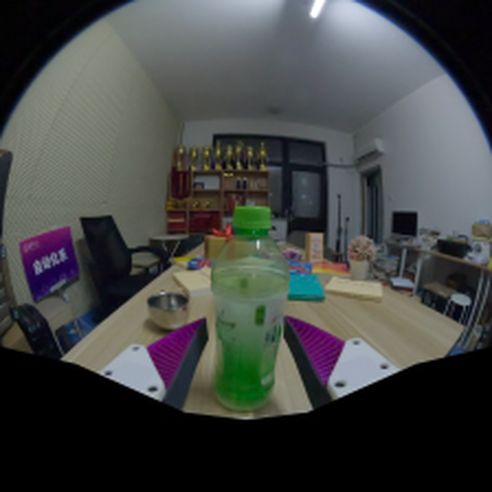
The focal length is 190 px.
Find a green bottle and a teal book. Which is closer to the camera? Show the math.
Green bottle: pixel (249, 275), depth ≈ 12.6 cm
Teal book: pixel (302, 288), depth ≈ 48.6 cm
Compare the depths: 12.6 < 48.6
Answer: green bottle
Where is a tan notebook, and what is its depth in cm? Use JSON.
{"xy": [372, 291], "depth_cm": 45.9}
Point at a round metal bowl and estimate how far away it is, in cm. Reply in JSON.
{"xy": [165, 310], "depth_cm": 28.7}
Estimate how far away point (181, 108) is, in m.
2.585
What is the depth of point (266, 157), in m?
3.246
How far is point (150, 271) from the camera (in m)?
2.030
